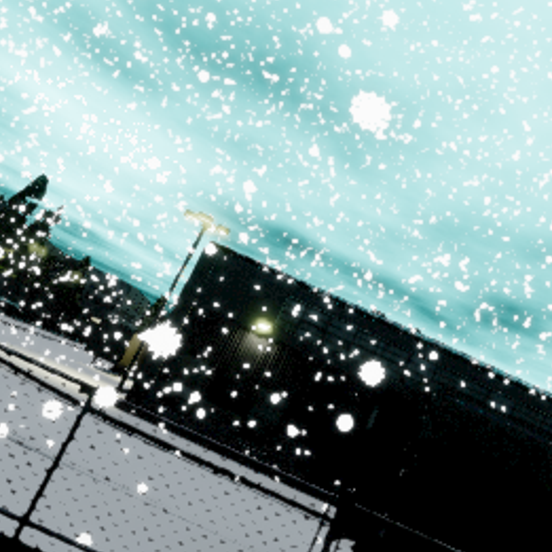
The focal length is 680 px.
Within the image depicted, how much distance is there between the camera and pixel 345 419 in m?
6.72

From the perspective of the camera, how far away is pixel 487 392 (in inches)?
1154

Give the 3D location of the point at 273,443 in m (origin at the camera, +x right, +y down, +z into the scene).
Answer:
(0.14, 7.02, 28.83)

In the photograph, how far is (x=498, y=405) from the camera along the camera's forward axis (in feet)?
95.8

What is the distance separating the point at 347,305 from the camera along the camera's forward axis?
29.8 m

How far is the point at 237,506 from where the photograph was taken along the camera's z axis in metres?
19.2

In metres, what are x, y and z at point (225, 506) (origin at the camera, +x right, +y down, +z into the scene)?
(-1.16, 6.02, 18.21)

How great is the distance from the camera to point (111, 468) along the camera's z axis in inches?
651

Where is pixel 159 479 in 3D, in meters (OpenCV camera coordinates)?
(-2.79, 5.19, 18.02)

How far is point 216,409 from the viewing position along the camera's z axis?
29.1 metres

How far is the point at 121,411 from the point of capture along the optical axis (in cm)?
2862

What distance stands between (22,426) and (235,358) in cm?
1337

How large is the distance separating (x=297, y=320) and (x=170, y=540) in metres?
19.4

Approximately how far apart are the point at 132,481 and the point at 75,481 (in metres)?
4.08

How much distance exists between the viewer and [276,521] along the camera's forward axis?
1949 cm

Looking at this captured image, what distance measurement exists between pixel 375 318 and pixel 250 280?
574 cm
